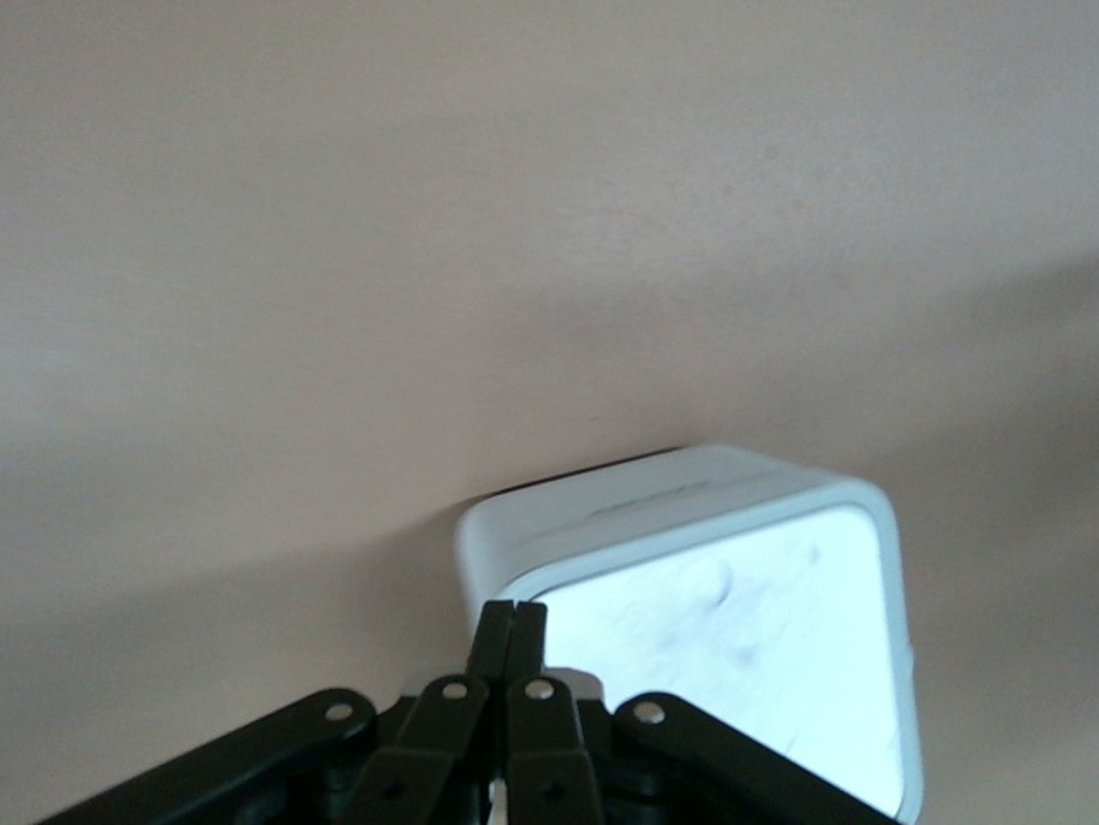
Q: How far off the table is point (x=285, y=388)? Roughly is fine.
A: 0mm
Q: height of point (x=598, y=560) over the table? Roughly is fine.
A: 114mm
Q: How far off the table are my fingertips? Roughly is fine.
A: 153mm
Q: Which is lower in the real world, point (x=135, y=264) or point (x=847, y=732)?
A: point (x=135, y=264)
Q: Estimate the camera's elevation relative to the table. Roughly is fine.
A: 306mm
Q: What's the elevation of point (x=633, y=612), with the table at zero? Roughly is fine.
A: 115mm
